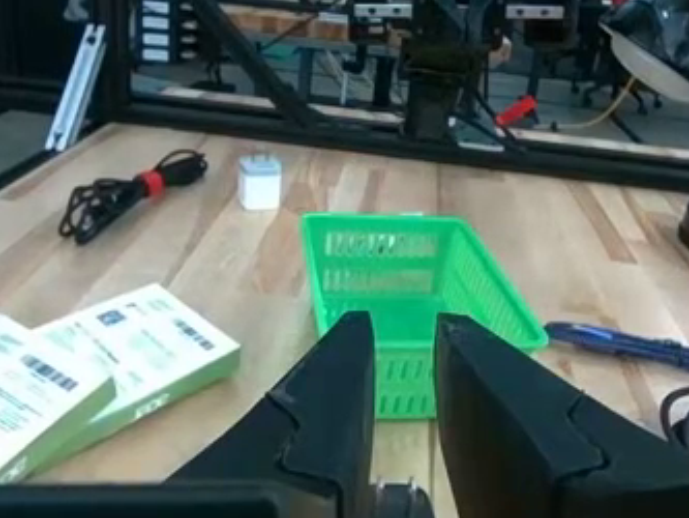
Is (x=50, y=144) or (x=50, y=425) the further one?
(x=50, y=144)

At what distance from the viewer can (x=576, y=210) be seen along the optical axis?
64.8 cm

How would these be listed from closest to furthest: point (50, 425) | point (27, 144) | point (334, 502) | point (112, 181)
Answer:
point (334, 502) → point (50, 425) → point (112, 181) → point (27, 144)

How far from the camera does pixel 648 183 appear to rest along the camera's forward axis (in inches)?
28.67

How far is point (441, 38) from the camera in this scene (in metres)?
0.555

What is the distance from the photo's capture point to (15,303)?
0.416 metres

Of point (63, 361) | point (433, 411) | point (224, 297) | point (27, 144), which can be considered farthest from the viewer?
point (27, 144)

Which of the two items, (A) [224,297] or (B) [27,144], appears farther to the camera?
(B) [27,144]

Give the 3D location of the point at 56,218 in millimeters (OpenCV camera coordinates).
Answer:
(-226, -32, 528)

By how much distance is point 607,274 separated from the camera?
52.8 cm

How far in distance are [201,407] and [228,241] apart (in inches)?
7.63

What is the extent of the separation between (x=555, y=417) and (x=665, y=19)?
22.83 inches

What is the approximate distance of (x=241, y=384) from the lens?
1.212 ft

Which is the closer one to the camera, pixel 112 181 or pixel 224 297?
pixel 224 297

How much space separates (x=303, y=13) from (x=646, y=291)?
1380 millimetres

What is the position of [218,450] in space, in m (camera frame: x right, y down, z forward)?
(-0.012, 0.018, 0.065)

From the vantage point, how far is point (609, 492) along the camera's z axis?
2.22 inches

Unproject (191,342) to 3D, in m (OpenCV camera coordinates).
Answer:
(-0.082, 0.044, 0.363)

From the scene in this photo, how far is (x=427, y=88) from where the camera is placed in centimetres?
71.7

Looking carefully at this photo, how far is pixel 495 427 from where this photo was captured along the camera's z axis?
3.04 inches

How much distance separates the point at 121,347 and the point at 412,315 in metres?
0.186

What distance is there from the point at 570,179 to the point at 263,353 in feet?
1.535

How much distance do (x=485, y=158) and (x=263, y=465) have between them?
0.706 meters
